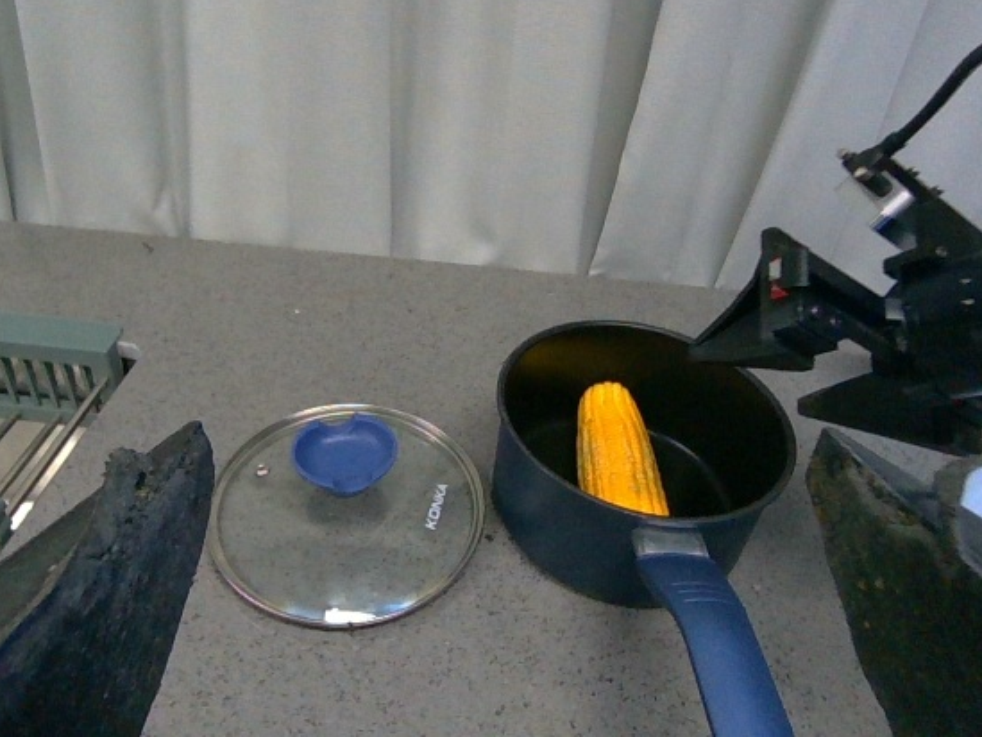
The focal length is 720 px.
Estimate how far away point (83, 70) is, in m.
0.637
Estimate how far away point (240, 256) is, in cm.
70.7
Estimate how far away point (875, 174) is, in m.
0.318
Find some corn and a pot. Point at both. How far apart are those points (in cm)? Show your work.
Corn: at (612, 442), depth ≈ 43.3 cm
Pot: at (719, 428), depth ≈ 47.2 cm
Difference across the image ≈ 8.1 cm
Depth difference = 47.2 - 43.3 = 3.9 cm
Straight-line distance = √(difference across the image² + depth difference²) = √(8.1² + 3.9²) = 9.0 cm
